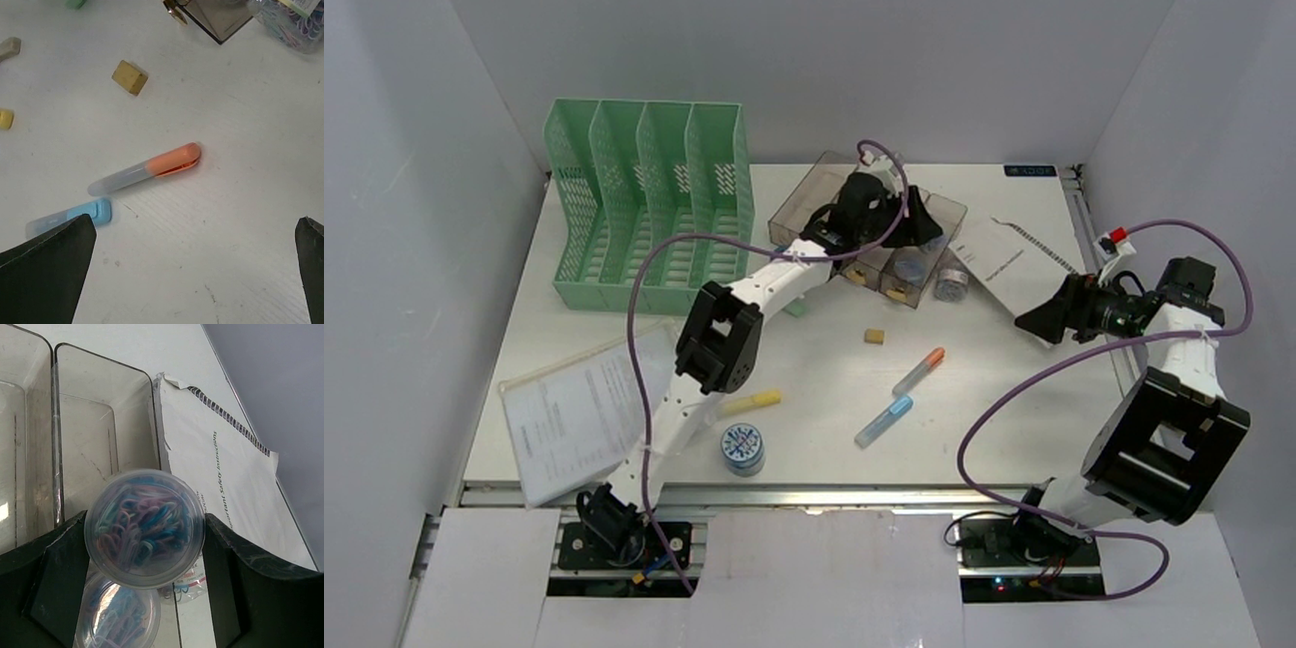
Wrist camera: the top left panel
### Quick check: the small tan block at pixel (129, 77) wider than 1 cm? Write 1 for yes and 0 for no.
1

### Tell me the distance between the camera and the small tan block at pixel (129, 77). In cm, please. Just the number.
36.4

